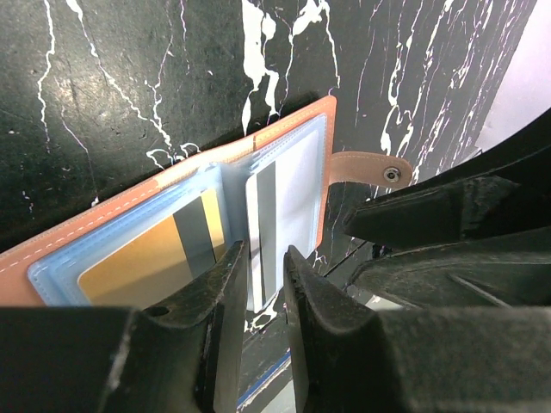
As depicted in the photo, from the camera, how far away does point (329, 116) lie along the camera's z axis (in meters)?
0.170

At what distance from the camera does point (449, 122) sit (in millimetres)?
376

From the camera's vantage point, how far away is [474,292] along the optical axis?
5.11 inches

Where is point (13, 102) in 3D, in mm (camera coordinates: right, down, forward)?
(-60, -25, 78)

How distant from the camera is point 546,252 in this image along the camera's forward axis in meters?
0.111

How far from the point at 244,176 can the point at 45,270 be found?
7.0 cm

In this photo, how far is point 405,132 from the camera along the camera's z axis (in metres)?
0.284

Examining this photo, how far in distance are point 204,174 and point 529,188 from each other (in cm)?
14.3

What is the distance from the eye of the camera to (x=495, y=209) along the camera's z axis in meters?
0.156

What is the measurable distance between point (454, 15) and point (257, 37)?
0.213 m

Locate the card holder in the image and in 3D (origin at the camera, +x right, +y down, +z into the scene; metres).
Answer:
(102, 228), at (-0.050, 0.006, 0.101)

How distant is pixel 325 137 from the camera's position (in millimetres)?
171

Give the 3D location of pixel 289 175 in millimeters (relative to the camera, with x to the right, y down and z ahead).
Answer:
(9, -15, 153)

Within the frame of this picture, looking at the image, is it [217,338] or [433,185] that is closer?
[217,338]

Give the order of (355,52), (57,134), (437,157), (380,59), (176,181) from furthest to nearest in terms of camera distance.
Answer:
1. (437,157)
2. (380,59)
3. (355,52)
4. (176,181)
5. (57,134)

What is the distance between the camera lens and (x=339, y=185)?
22.8 cm

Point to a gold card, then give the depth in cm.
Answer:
(142, 254), 11.1 cm

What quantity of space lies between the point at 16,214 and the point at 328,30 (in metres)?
0.140

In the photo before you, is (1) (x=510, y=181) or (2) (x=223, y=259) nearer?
(2) (x=223, y=259)
